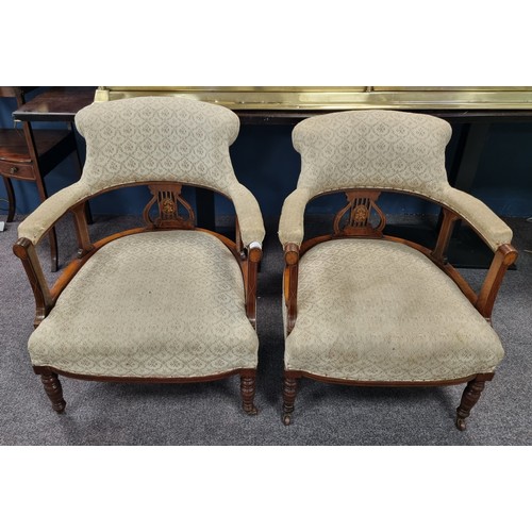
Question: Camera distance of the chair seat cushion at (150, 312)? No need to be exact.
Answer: 5 feet

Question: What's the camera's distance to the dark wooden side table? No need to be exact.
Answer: 7 feet

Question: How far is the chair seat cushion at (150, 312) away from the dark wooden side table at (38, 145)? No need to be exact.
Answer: 3 feet

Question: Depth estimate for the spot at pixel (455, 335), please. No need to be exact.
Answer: 5 feet

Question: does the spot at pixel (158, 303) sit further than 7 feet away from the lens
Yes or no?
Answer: no

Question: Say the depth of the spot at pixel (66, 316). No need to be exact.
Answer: 5 feet

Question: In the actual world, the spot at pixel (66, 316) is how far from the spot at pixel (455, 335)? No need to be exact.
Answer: 3 feet

